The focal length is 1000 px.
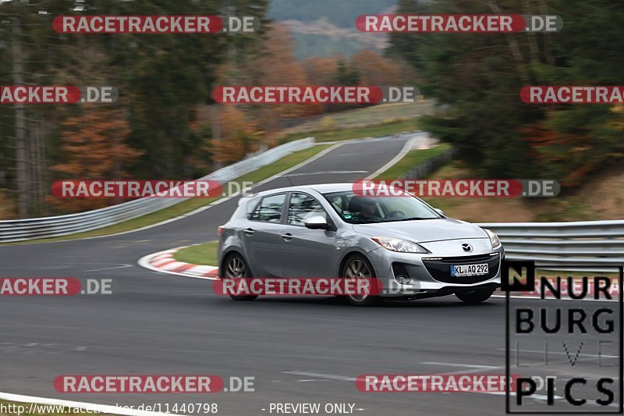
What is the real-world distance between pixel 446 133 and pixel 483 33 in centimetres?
369

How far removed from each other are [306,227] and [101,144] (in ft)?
139

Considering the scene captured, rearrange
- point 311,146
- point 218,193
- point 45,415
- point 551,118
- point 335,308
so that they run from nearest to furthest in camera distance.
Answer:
point 45,415, point 335,308, point 551,118, point 218,193, point 311,146

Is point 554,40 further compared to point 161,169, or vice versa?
point 161,169

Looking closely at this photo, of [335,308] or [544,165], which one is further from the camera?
[544,165]

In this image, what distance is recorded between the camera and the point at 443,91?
3566 centimetres

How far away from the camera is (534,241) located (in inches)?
614

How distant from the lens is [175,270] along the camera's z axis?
19.7 m

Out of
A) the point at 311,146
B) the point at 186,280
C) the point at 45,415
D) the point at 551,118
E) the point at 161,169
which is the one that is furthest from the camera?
the point at 311,146

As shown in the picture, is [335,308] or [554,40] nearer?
[335,308]

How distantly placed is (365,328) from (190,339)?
1.77m

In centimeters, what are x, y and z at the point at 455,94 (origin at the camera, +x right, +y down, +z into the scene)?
(505, -402, 3534)

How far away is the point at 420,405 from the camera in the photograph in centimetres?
638

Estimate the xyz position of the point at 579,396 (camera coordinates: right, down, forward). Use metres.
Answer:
(1.71, 1.20, 6.41)

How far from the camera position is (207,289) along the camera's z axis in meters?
15.7

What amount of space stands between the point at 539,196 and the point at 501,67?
4.50m

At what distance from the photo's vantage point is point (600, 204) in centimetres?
2819

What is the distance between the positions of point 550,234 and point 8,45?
128 feet

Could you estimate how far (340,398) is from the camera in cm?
670

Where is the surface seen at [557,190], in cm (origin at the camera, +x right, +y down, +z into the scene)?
(759, -55, 3095)

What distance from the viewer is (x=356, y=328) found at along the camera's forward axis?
10141 millimetres

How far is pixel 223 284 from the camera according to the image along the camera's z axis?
14.2m

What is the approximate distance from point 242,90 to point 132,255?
154 ft
